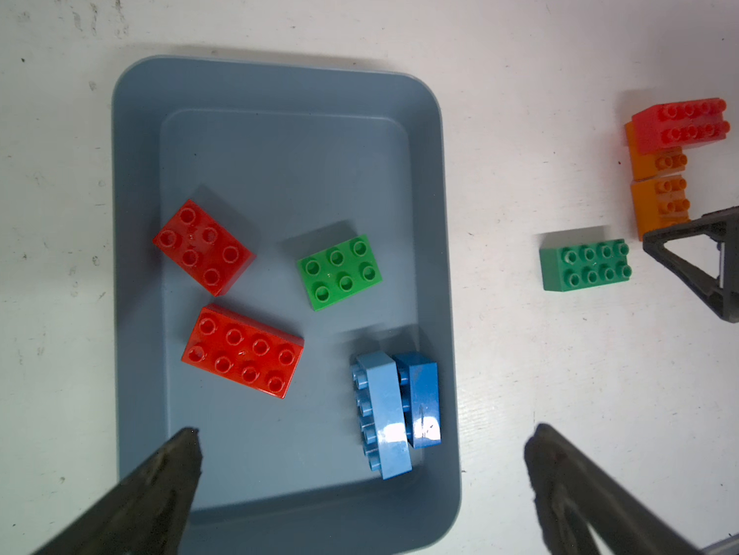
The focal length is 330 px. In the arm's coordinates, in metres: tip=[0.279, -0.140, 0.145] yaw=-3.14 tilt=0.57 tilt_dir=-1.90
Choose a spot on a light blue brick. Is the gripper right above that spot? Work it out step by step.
Light blue brick: pixel (374, 368)
Where the gripper would land: (327, 346)
Offset right in the image ≈ 0.025 m
Offset up in the image ≈ -0.008 m
Image right, in the arm's axes = (cos(yaw), sin(yaw)) = (cos(-3.14), sin(-3.14)) = (-1.000, -0.002)
Image up, in the arm's axes = (-sin(yaw), cos(yaw)) = (0.002, -1.000)
Move = offset right × image right + offset up × image up = 0.025 × (-1.000, -0.002) + (-0.008) × (0.002, -1.000) = (-0.025, 0.008) m
New position = tip + move = (0.279, -0.140) + (-0.025, 0.008) = (0.254, -0.132) m
Length of the move = √((-0.025)² + 0.008²) = 0.026 m
Lined up (within 0.02 m)? 0.026 ≥ 0.02, so no
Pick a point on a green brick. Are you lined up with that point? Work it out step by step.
Green brick: pixel (338, 272)
Where the gripper would land: (327, 346)
Offset right in the image ≈ 0.004 m
Offset up in the image ≈ 0.047 m
Image right, in the arm's axes = (cos(yaw), sin(yaw)) = (cos(-3.14), sin(-3.14)) = (-1.000, -0.002)
Image up, in the arm's axes = (-sin(yaw), cos(yaw)) = (0.002, -1.000)
Move = offset right × image right + offset up × image up = 0.004 × (-1.000, -0.002) + 0.047 × (0.002, -1.000) = (-0.004, -0.047) m
New position = tip + move = (0.279, -0.140) + (-0.004, -0.047) = (0.275, -0.187) m
Length of the move = √((-0.004)² + (-0.047)²) = 0.047 m
Lined up (within 0.02 m)? 0.047 ≥ 0.02, so no
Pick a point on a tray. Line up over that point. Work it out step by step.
Tray: pixel (305, 153)
Where the gripper would land: (327, 346)
Offset right in the image ≈ -0.017 m
Offset up in the image ≈ 0.124 m
Image right, in the arm's axes = (cos(yaw), sin(yaw)) = (cos(-3.14), sin(-3.14)) = (-1.000, -0.002)
Image up, in the arm's axes = (-sin(yaw), cos(yaw)) = (0.002, -1.000)
Move = offset right × image right + offset up × image up = -0.017 × (-1.000, -0.002) + 0.124 × (0.002, -1.000) = (0.017, -0.124) m
New position = tip + move = (0.279, -0.140) + (0.017, -0.124) = (0.296, -0.264) m
Length of the move = √(0.017² + (-0.124)²) = 0.125 m
Lined up before the move (within 0.02 m)? 0.125 ≥ 0.02, so no
